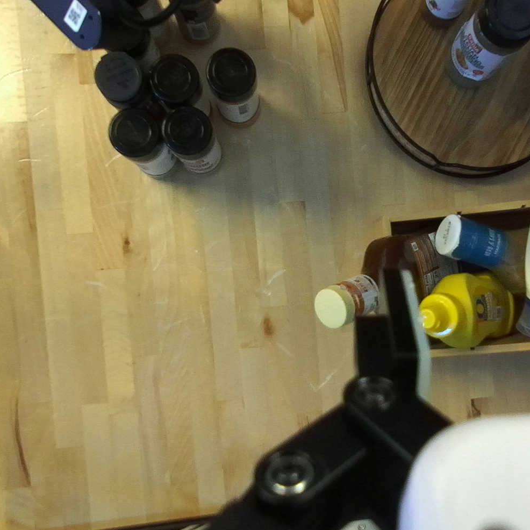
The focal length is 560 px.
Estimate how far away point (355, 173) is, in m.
0.629
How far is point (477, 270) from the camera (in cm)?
58.7
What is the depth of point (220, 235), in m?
0.613
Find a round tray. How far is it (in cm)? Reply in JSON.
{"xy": [470, 131], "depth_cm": 61.5}
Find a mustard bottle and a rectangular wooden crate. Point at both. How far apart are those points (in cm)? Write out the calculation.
Mustard bottle: pixel (466, 313), depth ≈ 52.3 cm
Rectangular wooden crate: pixel (506, 216), depth ≈ 57.0 cm
Gap across the image ≈ 10.8 cm
Depth gap = 57.0 - 52.3 = 4.7 cm
Total distance = √(gap across the image² + depth gap²) = √(10.8² + 4.7²) = 11.8 cm
